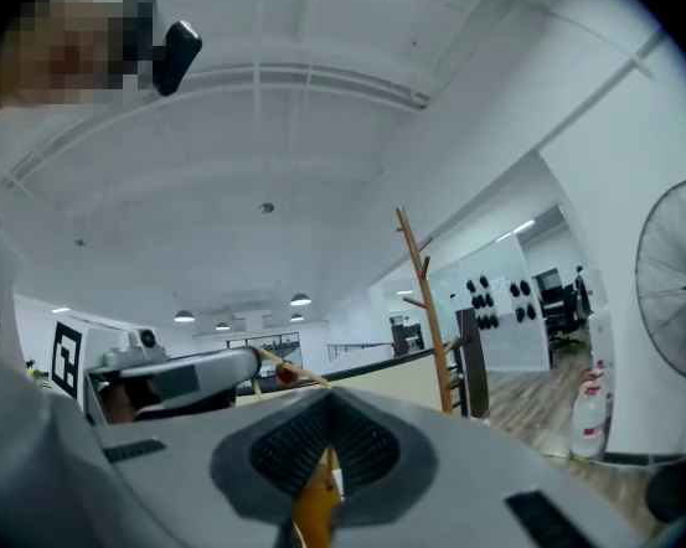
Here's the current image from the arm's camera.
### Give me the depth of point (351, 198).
3.41 metres

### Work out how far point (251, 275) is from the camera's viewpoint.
4.93 metres

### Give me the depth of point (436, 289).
4.41 metres

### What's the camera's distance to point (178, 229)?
2.79 metres

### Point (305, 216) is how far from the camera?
3.57 metres

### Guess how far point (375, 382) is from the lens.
1.16 metres

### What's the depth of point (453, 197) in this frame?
1.67 metres

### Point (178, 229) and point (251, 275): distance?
2.39 metres

